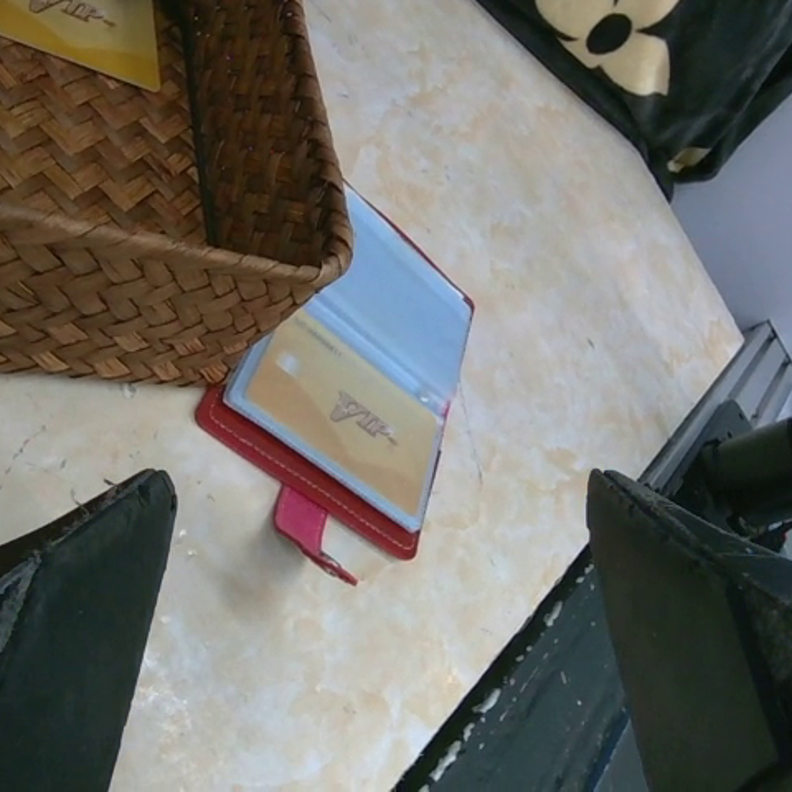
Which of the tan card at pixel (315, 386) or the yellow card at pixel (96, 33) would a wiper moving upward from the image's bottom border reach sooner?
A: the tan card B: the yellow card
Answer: A
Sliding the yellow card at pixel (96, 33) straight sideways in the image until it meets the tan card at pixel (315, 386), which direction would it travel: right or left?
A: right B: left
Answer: A
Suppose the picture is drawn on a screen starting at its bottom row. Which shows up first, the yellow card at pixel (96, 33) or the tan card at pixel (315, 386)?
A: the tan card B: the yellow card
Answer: A
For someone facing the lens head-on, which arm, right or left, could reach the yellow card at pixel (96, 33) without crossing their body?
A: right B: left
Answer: A
